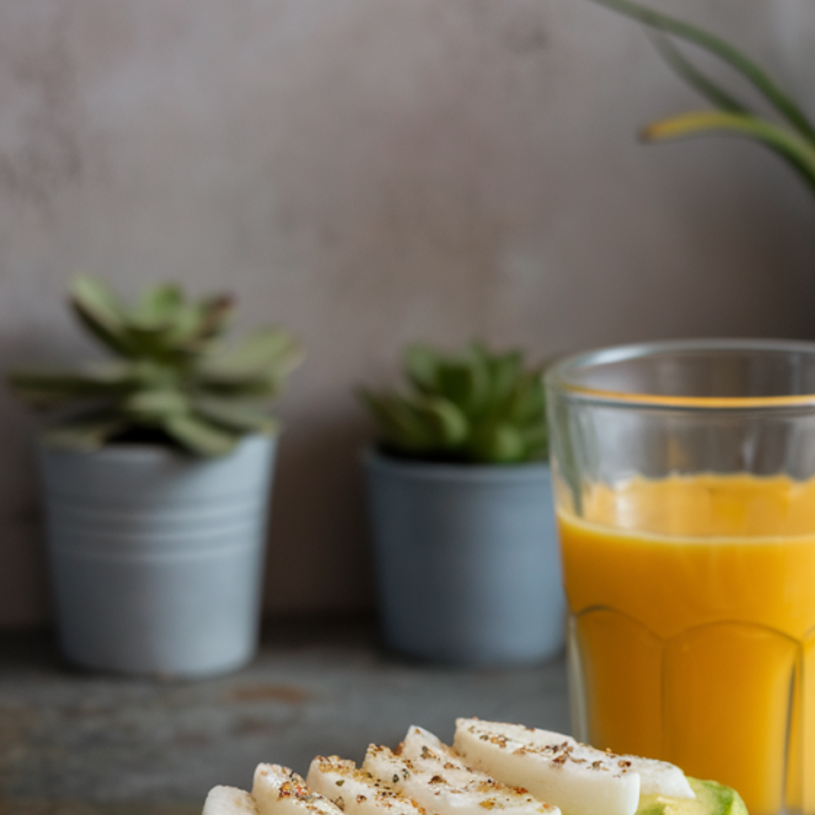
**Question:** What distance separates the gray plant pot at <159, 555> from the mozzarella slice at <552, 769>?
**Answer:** Roughly 0.309 metres.

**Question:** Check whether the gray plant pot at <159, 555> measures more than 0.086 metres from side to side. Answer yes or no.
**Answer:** No.

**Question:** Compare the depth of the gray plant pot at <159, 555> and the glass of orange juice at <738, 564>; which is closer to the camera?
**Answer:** The glass of orange juice.

